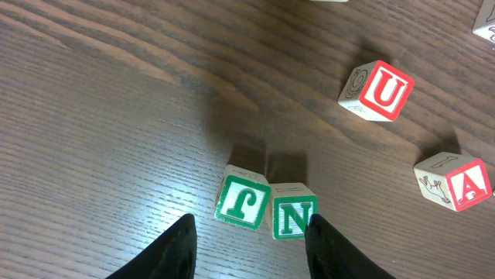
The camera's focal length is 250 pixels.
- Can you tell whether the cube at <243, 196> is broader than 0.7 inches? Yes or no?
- Yes
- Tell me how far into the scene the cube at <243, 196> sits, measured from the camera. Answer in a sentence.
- The z-distance from the camera to the cube at <243, 196> is 6.2 inches.
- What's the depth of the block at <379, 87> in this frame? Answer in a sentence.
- The block at <379, 87> has a depth from the camera of 6.3 inches.
